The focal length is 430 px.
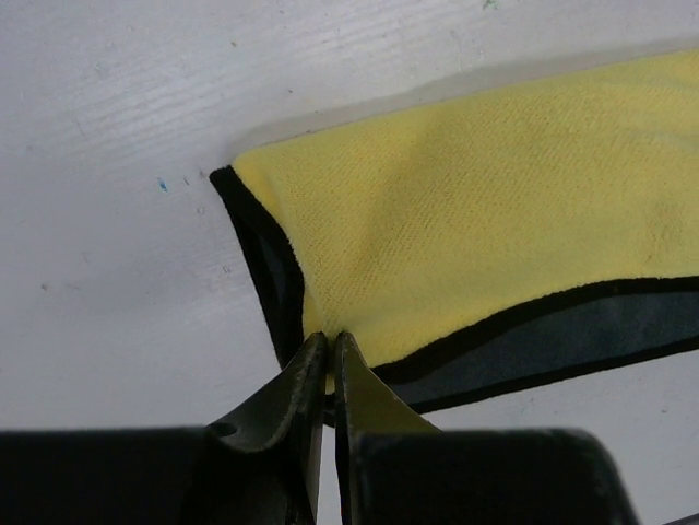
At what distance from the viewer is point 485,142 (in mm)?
168

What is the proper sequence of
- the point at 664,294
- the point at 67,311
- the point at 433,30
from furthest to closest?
1. the point at 664,294
2. the point at 67,311
3. the point at 433,30

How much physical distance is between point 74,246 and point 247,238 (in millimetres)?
80

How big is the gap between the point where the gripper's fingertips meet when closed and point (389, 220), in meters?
0.049

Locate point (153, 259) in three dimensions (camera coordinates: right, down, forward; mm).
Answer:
(-96, -3, 201)

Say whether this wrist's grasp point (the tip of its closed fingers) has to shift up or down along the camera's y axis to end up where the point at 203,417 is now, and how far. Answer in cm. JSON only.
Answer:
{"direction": "down", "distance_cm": 6.0}

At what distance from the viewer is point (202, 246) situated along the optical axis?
20.1cm

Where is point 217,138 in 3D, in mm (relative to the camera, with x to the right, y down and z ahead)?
(-60, -55, 183)

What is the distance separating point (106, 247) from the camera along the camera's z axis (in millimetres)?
196

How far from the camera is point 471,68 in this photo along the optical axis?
7.21 inches

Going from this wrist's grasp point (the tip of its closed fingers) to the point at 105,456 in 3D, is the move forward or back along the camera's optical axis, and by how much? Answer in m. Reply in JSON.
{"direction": "back", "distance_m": 0.117}

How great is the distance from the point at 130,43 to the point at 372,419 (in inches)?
6.84

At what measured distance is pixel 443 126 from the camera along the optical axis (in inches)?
6.70

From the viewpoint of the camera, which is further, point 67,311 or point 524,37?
point 67,311

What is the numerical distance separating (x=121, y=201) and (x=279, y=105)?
8.3 centimetres

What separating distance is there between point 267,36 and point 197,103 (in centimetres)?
4.0

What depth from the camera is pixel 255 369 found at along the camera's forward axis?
22.9 centimetres

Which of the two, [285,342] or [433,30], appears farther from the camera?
[285,342]

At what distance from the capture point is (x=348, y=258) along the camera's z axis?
0.518ft

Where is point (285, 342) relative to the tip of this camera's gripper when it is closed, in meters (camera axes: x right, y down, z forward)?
(-0.028, 0.015, 0.070)

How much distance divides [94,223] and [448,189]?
15.7 cm

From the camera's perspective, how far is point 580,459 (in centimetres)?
3.2

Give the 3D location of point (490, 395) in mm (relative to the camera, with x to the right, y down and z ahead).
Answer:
(79, 76, 250)

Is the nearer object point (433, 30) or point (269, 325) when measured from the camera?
point (433, 30)

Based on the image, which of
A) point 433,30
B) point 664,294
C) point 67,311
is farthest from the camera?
point 664,294

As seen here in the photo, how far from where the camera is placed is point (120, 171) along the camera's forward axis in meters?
0.184

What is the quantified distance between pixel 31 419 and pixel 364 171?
0.733ft
